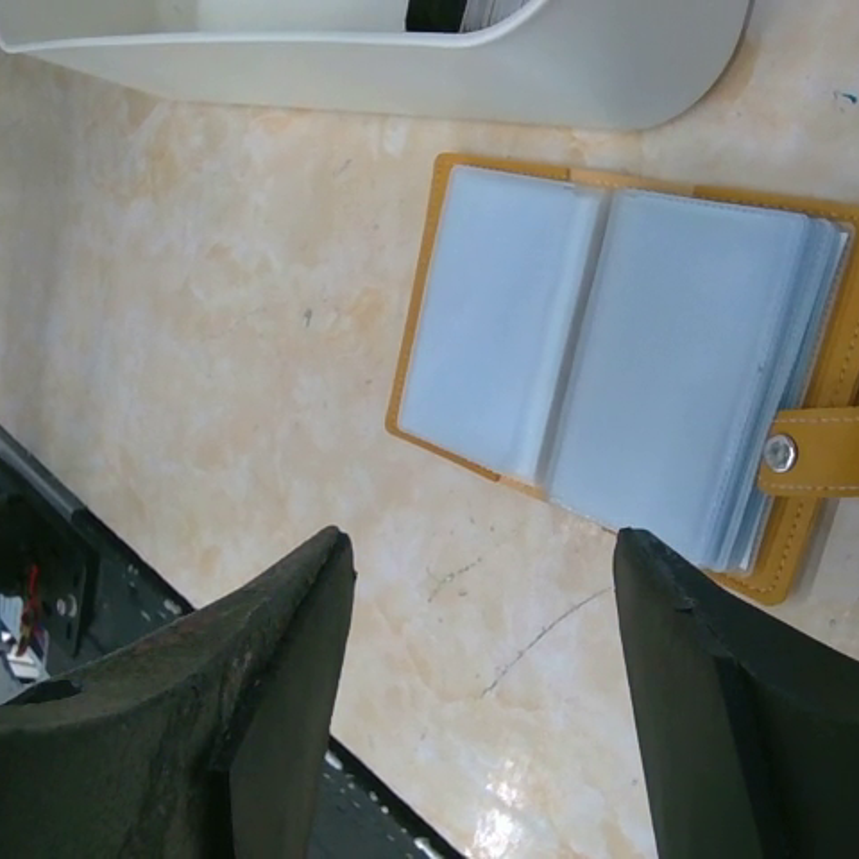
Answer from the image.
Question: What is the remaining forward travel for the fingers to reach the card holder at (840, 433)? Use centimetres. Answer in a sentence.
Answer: The forward distance from the fingertips along the approach axis to the card holder at (840, 433) is 3.7 cm.

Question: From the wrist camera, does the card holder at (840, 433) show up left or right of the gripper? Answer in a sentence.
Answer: To reach the card holder at (840, 433), the hand has to go right.

